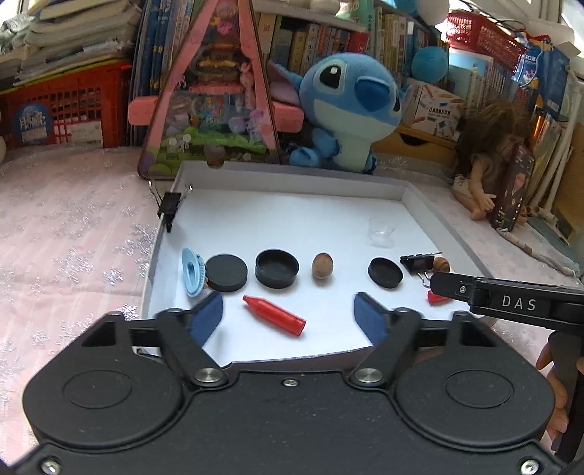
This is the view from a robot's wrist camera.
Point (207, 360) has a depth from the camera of 6.5 centimetres.
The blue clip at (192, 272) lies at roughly 18.4 centimetres from the camera.
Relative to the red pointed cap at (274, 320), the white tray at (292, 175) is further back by 14.1 centimetres.
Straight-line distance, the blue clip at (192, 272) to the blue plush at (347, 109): 25.0 centimetres.
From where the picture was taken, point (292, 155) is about 32.2 centimetres away.
